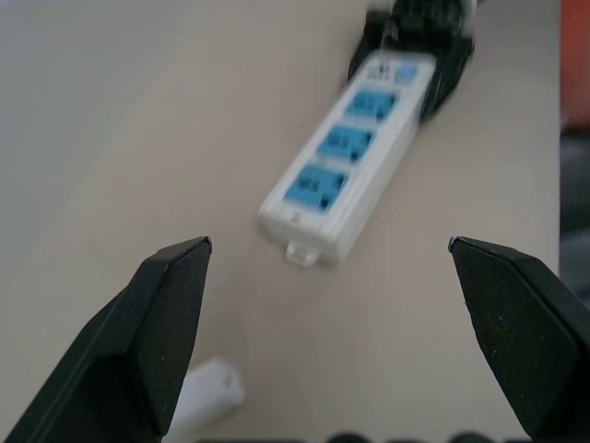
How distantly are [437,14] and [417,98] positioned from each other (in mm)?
76

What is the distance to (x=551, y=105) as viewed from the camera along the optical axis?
281 millimetres

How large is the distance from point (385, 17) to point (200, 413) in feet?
1.03

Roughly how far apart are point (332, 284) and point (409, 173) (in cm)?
10.7

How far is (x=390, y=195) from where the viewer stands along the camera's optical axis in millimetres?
269

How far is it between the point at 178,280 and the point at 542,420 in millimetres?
75

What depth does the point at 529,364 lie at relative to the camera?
69 millimetres

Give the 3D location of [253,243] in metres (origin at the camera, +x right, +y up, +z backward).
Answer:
(-0.029, -0.015, -0.260)

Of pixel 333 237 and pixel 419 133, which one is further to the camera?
pixel 419 133

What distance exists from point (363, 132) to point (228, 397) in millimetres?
183

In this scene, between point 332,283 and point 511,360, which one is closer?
point 511,360

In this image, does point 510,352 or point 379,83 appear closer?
point 510,352

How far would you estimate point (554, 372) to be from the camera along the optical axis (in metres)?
0.06

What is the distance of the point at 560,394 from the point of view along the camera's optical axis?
6.1 cm

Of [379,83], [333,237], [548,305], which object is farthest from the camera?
[379,83]

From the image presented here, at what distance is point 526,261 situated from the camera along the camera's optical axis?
7.5 centimetres

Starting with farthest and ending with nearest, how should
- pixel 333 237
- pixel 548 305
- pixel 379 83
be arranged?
1. pixel 379 83
2. pixel 333 237
3. pixel 548 305

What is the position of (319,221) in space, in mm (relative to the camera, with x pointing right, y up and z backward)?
(14, 1, -214)

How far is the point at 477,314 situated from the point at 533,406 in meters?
0.03

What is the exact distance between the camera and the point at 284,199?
0.23 metres

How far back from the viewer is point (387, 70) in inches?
10.96

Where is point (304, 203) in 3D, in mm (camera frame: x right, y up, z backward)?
(6, 11, -223)

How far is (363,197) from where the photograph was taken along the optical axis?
22.4cm
